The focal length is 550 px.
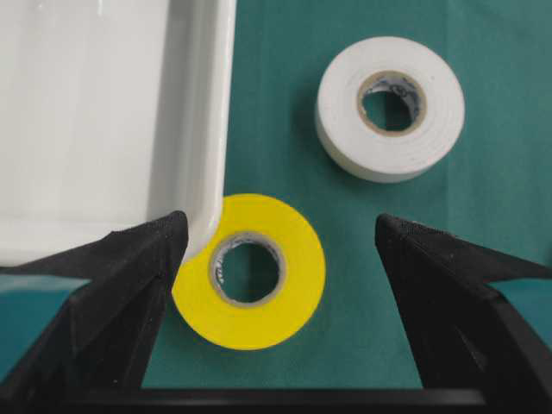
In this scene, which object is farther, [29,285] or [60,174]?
[60,174]

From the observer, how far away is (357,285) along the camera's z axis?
279 mm

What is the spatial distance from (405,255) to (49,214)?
20.2 centimetres

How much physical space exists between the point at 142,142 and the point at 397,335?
164mm

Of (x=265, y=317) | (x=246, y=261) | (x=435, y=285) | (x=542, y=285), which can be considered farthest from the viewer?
(x=246, y=261)

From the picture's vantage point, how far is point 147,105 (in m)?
0.294

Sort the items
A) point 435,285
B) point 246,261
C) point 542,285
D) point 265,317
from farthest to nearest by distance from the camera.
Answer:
point 246,261 > point 265,317 > point 435,285 > point 542,285

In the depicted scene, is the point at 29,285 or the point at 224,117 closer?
the point at 29,285

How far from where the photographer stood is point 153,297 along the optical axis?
14.1 centimetres

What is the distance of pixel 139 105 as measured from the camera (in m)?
0.294

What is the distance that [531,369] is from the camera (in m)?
0.083

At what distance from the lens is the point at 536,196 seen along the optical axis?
0.962ft

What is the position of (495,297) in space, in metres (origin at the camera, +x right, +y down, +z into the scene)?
(0.039, 0.016, 0.093)

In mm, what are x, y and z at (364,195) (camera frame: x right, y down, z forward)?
(52, -4, 290)

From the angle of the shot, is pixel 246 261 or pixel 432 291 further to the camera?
pixel 246 261

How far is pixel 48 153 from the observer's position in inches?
11.23

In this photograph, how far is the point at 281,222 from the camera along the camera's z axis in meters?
0.266

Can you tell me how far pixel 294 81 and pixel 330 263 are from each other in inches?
4.03

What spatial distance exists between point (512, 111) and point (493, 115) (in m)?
0.011

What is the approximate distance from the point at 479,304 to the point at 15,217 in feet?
0.803

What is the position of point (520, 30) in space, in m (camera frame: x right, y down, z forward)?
(0.147, -0.100, 0.317)

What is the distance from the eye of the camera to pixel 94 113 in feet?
0.956

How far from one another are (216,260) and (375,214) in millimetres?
87
